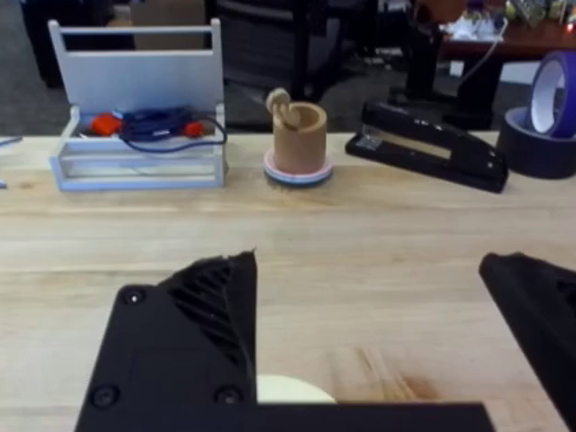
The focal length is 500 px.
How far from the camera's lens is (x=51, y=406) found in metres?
0.324

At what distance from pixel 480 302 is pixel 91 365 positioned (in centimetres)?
31.2

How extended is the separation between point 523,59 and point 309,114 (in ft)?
3.598

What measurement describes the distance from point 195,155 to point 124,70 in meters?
0.129

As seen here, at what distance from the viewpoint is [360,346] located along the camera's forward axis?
37.8 cm

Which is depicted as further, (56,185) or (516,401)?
(56,185)

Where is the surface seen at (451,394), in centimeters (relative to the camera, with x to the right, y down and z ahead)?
(11.2, 12.2, 34.7)

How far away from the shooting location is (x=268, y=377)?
0.344 metres

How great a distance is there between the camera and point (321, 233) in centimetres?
49.1

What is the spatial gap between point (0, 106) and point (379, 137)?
2.982 metres

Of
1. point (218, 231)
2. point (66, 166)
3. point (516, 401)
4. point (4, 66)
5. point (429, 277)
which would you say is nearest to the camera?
point (516, 401)

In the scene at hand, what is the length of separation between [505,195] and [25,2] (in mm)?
3093

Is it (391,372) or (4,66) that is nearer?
(391,372)

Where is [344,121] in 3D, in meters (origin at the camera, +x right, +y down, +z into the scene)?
(0.282, -0.474, 2.541)

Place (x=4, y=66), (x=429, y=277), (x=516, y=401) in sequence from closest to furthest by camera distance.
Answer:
(x=516, y=401) < (x=429, y=277) < (x=4, y=66)

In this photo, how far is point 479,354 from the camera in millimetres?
377

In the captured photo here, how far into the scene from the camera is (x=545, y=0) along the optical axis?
155.5 cm

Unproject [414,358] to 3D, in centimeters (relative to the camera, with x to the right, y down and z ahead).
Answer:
(9.3, 10.5, 37.1)

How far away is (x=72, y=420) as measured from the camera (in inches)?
12.43

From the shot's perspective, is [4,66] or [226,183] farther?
[4,66]

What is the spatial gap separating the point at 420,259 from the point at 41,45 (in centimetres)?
316.5

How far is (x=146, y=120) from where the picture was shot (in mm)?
576

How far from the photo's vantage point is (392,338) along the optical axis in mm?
386
